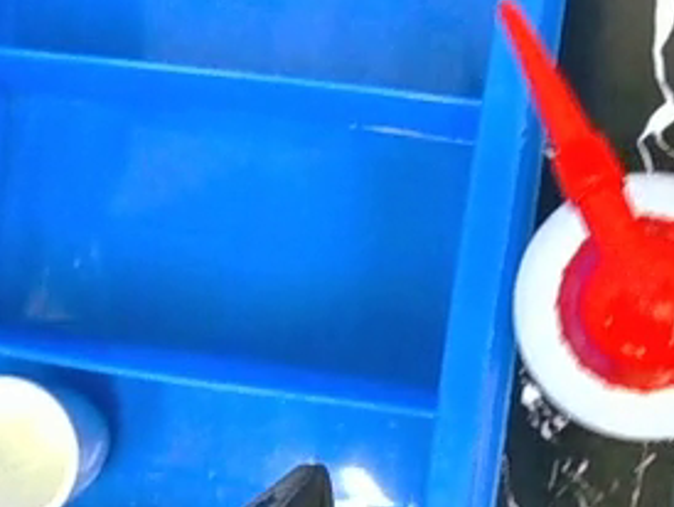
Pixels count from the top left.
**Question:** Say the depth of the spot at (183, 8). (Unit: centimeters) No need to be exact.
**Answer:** The spot at (183, 8) sits about 35 cm away.

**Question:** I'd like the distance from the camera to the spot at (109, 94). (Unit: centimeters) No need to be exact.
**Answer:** Estimated at 33 cm.

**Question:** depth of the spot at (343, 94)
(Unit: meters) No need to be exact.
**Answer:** It's about 0.27 m away.

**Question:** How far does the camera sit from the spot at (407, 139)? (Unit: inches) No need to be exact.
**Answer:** Depth: 13 in.

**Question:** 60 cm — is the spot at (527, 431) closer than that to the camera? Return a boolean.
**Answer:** True

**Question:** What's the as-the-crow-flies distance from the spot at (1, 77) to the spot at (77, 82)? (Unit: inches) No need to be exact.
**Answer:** About 1 in apart.

